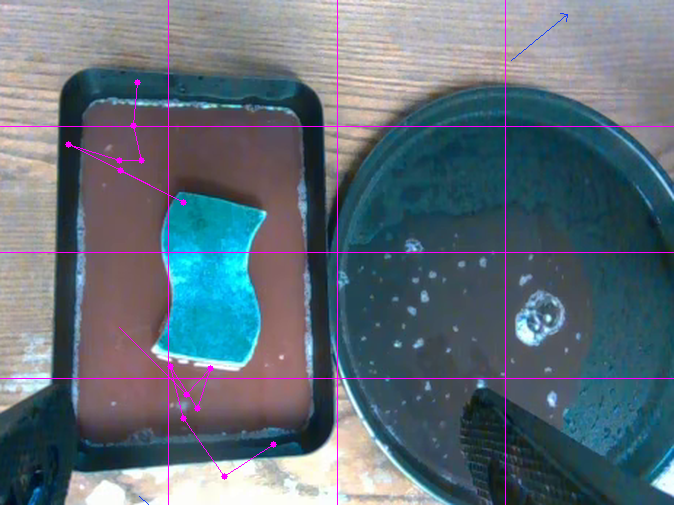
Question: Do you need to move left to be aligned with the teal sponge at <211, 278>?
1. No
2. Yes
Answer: 2

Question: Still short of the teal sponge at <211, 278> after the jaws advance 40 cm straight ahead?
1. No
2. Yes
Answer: 1

